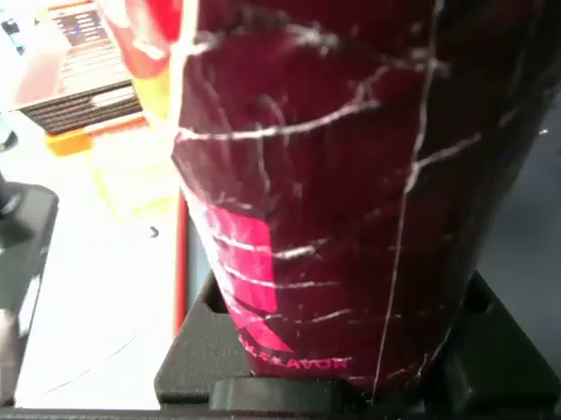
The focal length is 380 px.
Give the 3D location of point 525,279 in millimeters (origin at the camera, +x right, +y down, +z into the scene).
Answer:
(155, 44, 232)

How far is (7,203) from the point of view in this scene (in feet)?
1.656

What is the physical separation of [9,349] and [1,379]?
0.031m

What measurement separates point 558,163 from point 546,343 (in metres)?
0.118

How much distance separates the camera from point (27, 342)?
41.7 cm

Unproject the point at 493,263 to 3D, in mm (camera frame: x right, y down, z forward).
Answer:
(141, 35, 245)

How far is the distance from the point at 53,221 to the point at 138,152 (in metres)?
0.258

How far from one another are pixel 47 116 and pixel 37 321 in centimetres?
46.2

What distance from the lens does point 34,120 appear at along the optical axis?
2.460ft

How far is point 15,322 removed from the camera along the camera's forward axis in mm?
416

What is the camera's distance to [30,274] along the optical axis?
0.461 metres

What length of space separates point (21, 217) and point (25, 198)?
3.6 cm

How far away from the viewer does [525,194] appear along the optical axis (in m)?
0.273

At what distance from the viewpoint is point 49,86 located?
81.2cm

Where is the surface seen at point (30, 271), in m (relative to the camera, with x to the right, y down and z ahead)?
(-0.287, 0.071, 0.463)

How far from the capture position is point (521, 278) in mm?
233

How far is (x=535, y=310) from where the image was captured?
217 mm
